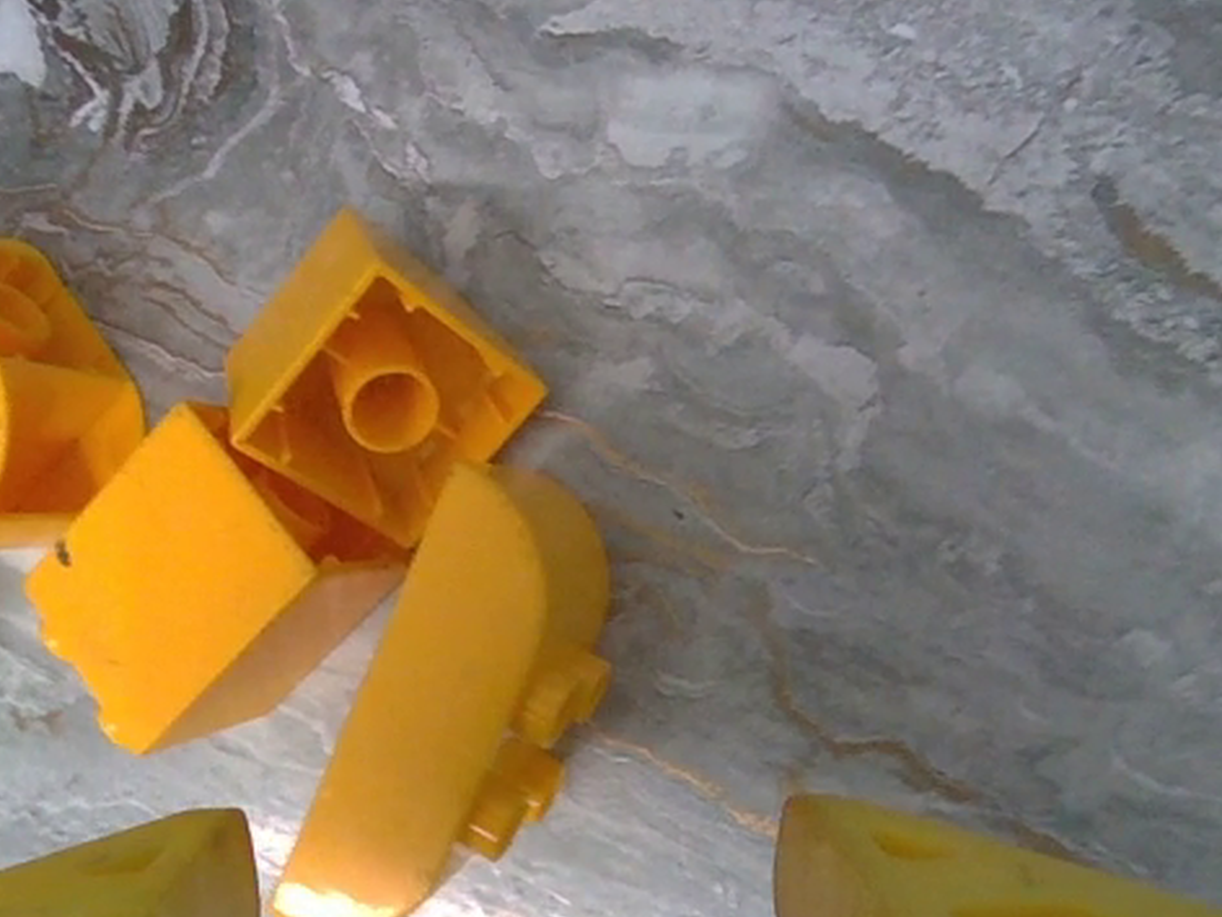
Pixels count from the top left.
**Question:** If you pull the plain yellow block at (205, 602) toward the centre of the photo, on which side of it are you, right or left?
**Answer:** right

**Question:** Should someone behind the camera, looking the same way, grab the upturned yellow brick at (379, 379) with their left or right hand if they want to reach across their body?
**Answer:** right

